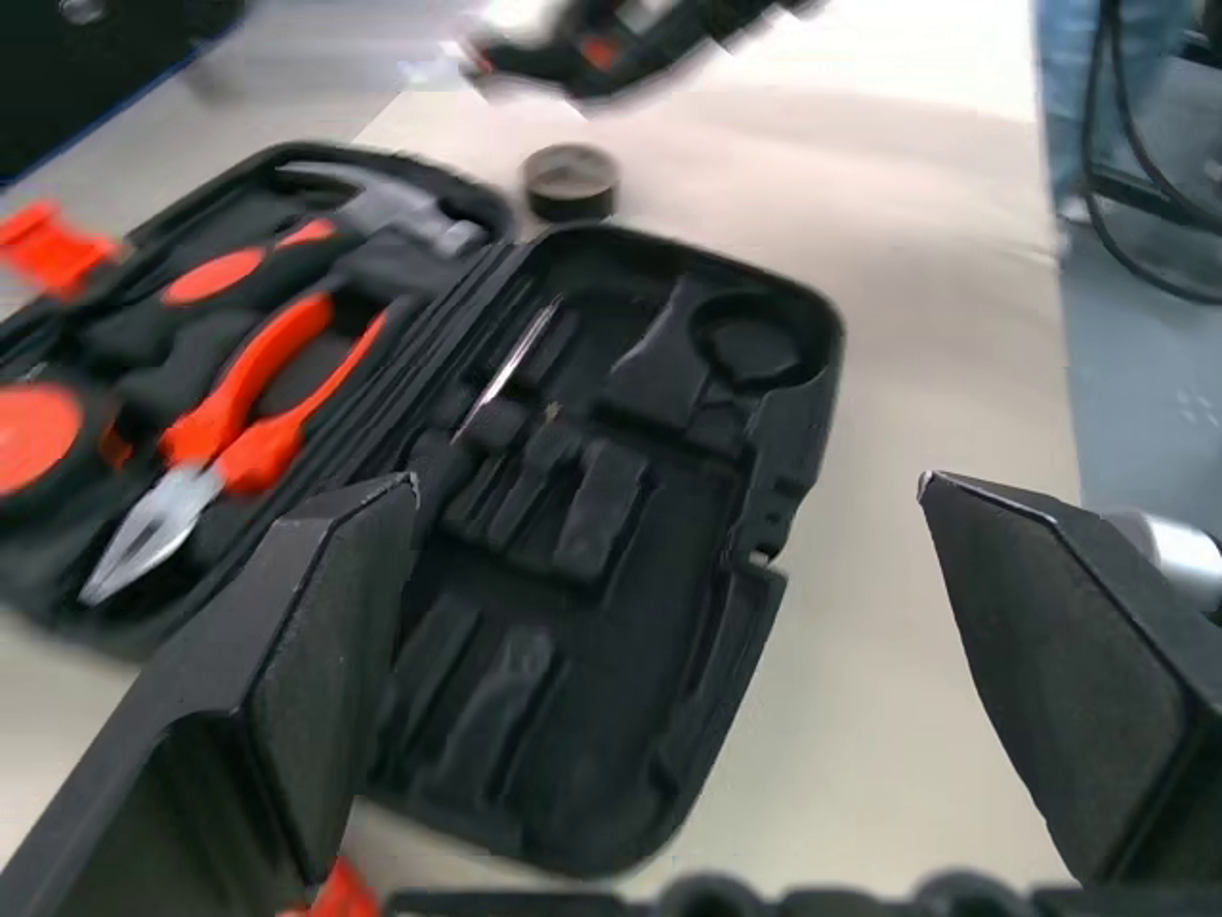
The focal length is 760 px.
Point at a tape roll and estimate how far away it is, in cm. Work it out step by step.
Pixel: (571, 180)
Endpoints: (524, 183), (617, 183)
Size in pixels = 617 - 524 = 93 px
True size ~ 4.8 cm
Distance from the camera = focal length * true size / size in pixels = 760 * 4.8 / 93 = 39.2 cm
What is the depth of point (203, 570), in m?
0.228
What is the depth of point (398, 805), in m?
0.186
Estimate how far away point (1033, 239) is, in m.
0.393
